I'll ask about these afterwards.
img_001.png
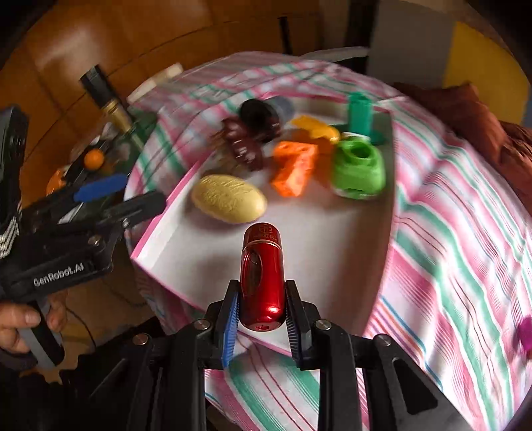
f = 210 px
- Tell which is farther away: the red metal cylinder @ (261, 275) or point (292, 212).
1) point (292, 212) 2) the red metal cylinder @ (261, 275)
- 1
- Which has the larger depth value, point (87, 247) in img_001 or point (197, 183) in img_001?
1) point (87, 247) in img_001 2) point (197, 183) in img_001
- 2
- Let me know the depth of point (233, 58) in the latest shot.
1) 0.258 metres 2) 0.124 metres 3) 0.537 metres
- 3
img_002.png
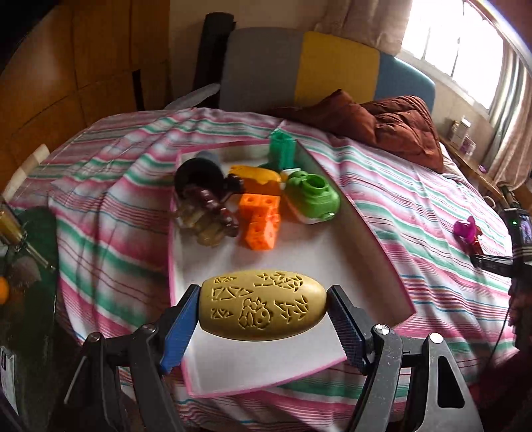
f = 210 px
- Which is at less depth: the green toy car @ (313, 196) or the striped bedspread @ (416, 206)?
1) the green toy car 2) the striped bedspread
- 1
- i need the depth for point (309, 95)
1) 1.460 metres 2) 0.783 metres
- 2
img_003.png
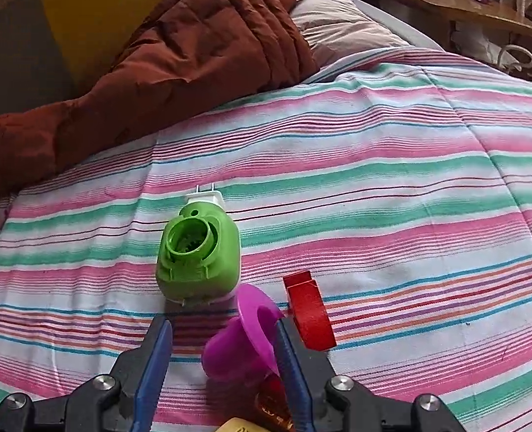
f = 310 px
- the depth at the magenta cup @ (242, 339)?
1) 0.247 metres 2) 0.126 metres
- 2
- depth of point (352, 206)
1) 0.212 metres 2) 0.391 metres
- 1
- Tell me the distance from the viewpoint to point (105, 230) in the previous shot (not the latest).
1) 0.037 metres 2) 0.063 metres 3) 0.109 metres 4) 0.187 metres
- 4
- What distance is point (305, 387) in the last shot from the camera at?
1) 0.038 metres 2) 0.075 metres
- 2
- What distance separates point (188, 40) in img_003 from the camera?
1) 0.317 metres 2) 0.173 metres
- 1
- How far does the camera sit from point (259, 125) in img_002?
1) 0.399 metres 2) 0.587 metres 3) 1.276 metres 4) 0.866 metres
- 1
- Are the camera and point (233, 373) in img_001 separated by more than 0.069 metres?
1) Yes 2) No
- 1
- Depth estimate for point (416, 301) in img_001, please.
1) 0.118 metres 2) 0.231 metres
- 1
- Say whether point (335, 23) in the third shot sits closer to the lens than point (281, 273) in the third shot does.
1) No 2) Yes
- 1
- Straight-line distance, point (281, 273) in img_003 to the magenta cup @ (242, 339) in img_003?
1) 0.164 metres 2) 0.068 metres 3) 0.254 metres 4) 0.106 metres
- 2
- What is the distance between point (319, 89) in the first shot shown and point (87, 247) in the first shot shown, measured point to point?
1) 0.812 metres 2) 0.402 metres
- 2
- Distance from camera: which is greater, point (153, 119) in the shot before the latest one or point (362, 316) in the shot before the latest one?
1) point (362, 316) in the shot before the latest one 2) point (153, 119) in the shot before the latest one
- 2
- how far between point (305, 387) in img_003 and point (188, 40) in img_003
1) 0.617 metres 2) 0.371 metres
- 2
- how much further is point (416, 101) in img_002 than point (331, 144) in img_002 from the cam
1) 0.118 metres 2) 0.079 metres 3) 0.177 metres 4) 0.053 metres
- 2
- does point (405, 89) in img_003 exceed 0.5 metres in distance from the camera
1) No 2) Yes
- 1
